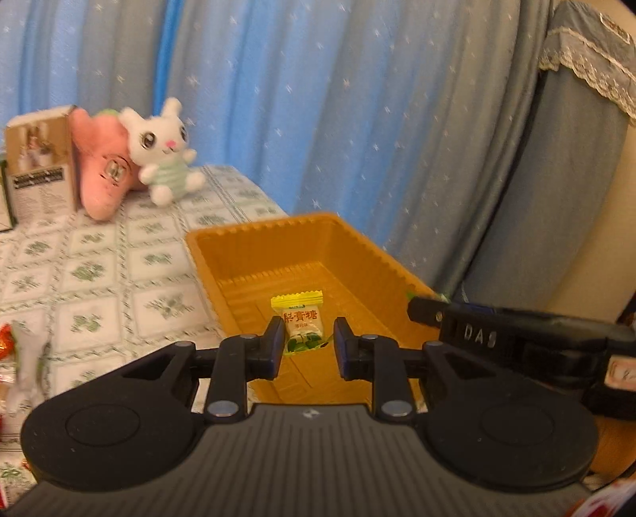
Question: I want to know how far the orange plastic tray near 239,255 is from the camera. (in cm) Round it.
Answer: 35 cm.

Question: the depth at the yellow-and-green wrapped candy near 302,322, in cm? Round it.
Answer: 15 cm.

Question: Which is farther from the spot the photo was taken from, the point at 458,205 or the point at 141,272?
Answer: The point at 458,205.

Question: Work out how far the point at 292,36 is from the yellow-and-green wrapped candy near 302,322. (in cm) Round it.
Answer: 74 cm.

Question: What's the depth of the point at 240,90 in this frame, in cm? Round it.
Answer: 64 cm.

